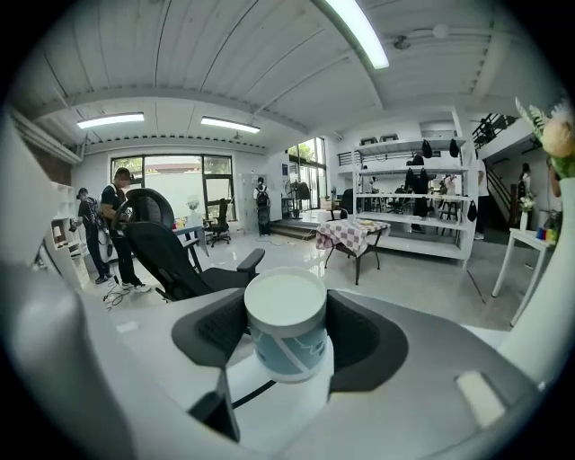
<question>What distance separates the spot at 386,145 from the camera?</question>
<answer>Somewhere near 1.79 metres.</answer>
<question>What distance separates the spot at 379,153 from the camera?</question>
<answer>Somewhere near 2.20 metres.</answer>
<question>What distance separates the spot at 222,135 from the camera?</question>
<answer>Somewhere near 3.11 metres.</answer>
